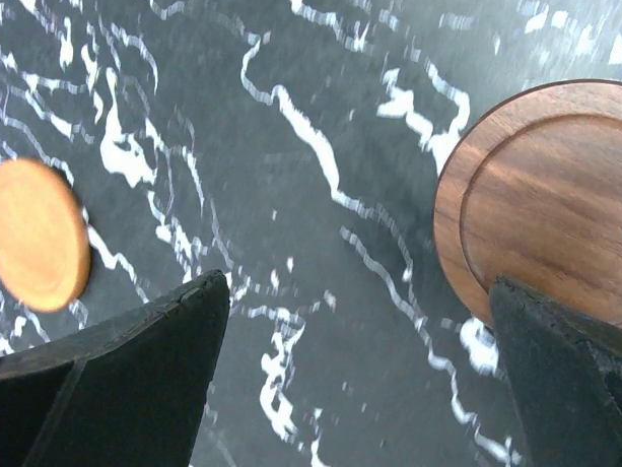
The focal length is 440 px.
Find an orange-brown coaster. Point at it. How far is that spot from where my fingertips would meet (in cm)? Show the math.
Where the fingertips would meet: at (358, 280), depth: about 14.9 cm
Orange-brown coaster: at (33, 228), depth: about 25.0 cm
Forward = object depth - fingertip depth = 25.0 - 14.9 = 10.1 cm
Right of the fingertips: about -18.8 cm
Down from the fingertips: about -1.7 cm
Distance = sqrt(forward^2 + right^2 + down^2) = sqrt(10.1^2 + (-18.8)^2 + (-1.7)^2) = 21.4 cm
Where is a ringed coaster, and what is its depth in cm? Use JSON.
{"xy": [590, 203], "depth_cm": 13.5}
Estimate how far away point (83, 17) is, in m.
0.21
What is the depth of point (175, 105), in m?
0.20
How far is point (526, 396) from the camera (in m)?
0.12
